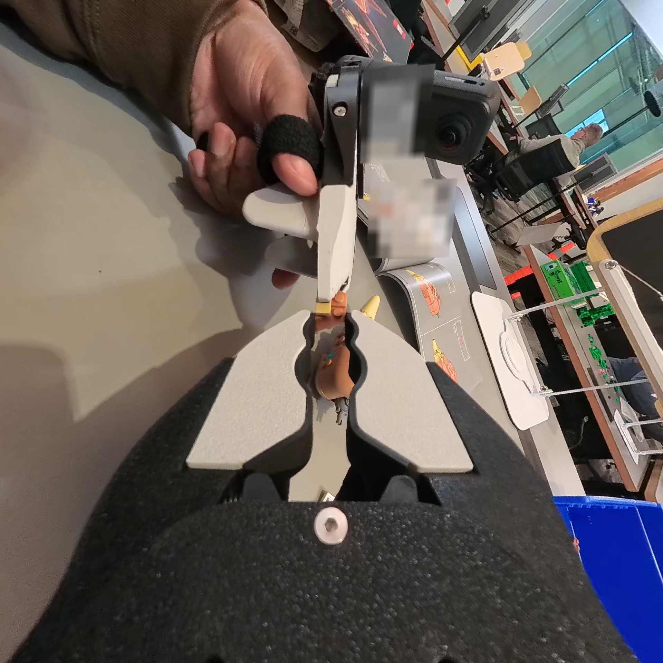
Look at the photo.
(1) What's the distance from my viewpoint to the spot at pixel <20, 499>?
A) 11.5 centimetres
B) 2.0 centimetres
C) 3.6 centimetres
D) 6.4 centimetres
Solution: A
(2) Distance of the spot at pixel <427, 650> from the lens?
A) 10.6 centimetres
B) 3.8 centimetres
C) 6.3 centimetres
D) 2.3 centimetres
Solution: B
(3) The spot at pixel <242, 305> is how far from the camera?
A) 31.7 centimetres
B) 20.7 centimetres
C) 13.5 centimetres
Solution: B
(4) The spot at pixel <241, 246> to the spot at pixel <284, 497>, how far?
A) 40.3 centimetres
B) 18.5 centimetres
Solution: B
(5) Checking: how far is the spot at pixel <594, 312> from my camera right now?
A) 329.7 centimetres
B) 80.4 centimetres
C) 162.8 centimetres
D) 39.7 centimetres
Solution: C
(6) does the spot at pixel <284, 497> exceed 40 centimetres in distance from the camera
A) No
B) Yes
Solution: A
